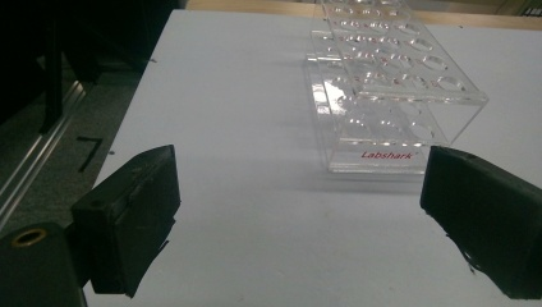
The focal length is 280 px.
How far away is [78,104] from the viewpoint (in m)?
1.212

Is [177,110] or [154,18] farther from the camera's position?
[154,18]

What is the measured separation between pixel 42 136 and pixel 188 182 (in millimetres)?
1222

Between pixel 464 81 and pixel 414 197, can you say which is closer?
pixel 464 81

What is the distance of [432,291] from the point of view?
155 mm

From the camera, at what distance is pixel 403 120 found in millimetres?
173

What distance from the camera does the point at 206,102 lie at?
9.59 inches

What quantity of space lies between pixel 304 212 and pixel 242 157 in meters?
0.061

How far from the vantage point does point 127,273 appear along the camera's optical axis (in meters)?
0.062

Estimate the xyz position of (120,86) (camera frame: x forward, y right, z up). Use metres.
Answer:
(1.313, -0.709, 0.317)

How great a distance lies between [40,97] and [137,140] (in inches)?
51.13

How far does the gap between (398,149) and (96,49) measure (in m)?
1.483

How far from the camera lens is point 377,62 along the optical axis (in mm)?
180

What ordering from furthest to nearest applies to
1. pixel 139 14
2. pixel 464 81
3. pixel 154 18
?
pixel 154 18, pixel 139 14, pixel 464 81

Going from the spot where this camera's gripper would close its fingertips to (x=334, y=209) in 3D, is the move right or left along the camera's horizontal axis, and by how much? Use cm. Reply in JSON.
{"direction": "right", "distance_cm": 3.2}

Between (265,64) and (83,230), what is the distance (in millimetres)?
261

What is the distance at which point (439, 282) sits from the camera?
0.159 meters

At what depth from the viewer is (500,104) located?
0.279 meters

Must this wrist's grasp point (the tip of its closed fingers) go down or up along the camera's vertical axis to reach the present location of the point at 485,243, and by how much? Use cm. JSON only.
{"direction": "down", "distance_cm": 1.8}

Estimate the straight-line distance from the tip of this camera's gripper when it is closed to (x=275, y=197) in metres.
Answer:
0.078

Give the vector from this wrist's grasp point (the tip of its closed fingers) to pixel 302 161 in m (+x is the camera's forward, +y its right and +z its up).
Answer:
(0.096, 0.014, 0.000)

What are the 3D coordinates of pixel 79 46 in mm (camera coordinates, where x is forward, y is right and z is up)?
(1178, -814, 455)

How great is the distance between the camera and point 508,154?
23.2 cm

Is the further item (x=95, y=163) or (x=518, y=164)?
(x=95, y=163)

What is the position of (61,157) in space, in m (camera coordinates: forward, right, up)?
(1.019, -0.771, -0.019)

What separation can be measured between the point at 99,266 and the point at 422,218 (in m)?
0.189

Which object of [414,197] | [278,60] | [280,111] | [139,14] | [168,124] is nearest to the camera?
[414,197]
